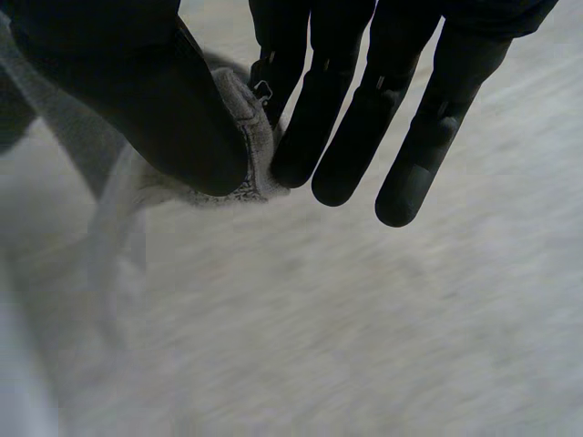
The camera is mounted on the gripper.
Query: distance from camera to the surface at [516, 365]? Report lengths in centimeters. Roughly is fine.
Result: About 56 cm
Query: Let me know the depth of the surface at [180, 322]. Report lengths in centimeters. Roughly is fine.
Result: About 53 cm
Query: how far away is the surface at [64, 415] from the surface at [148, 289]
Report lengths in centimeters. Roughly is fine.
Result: About 20 cm
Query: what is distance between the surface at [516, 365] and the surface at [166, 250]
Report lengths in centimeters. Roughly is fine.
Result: About 58 cm
